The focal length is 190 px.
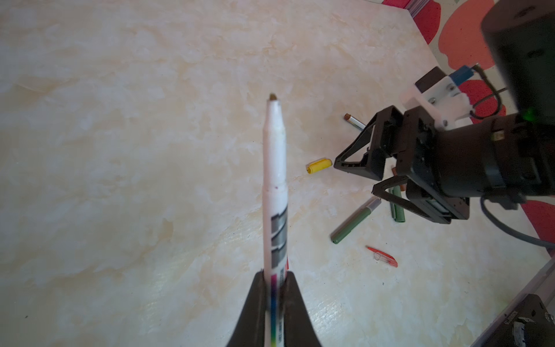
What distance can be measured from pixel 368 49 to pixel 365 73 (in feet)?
0.27

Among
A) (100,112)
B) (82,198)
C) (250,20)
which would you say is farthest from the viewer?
(250,20)

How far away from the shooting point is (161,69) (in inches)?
10.76

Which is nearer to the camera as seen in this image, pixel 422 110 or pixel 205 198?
pixel 422 110

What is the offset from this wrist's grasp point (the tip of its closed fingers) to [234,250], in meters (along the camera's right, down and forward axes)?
(-0.045, 0.038, 0.134)

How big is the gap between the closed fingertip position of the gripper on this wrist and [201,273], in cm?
15.0

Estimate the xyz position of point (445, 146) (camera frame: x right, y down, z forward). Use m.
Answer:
(0.145, -0.018, 0.164)

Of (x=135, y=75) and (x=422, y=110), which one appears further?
(x=135, y=75)

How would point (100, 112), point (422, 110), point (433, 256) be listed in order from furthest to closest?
1. point (433, 256)
2. point (100, 112)
3. point (422, 110)

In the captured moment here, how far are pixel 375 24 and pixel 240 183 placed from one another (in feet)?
1.82

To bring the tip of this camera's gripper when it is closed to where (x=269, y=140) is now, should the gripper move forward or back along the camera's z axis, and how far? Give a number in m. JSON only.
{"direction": "back", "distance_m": 0.028}

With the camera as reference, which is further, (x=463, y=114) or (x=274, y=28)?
(x=274, y=28)

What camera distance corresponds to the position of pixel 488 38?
0.10m

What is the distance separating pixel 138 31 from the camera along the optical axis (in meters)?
0.28

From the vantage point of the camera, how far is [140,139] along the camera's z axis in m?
0.23

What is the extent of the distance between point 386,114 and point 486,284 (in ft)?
1.28

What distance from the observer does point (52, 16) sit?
24.8 centimetres

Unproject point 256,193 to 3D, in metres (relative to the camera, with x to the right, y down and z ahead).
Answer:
(-0.023, 0.030, 0.260)

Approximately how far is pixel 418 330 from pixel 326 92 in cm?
37.3

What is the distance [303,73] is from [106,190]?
0.34m

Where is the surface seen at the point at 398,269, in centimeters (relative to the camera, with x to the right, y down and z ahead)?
(18.9, 14.2, 29.3)

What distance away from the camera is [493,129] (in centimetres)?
14.1

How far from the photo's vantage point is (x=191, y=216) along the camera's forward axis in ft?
0.74

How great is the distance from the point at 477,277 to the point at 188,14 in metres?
0.65

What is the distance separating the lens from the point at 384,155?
185 millimetres

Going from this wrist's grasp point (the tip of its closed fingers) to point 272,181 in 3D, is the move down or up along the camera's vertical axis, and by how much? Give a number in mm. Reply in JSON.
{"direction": "up", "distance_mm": 47}

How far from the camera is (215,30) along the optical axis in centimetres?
32.9
